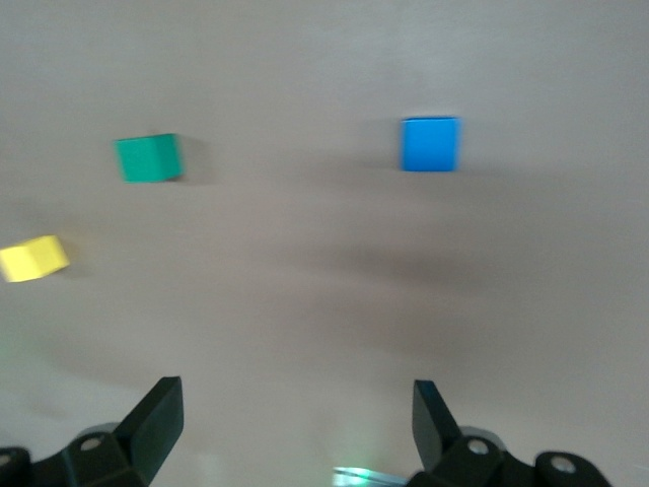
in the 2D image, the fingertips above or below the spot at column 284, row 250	below
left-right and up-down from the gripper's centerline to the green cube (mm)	left: 186, then up: 123
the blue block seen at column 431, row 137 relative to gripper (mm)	right: 111, then up: 136, then forward: 220
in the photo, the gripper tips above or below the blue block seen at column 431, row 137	below
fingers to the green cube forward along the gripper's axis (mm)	293
